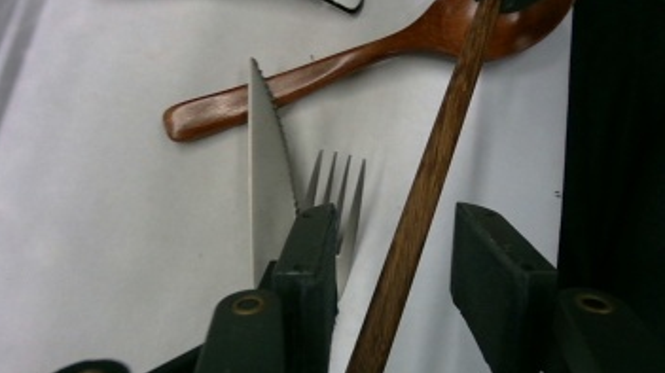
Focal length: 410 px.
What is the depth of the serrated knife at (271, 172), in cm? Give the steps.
True span ≈ 1.6 cm
Opposite edges: (249, 172), (290, 172)
Span in pixels = 290 − 249 = 41 px
Depth = focal length × true span ÷ span in pixels = 410 × 1.6 ÷ 41 = 16.0 cm
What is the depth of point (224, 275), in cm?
16.3
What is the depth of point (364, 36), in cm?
18.7
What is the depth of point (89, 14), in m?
0.185
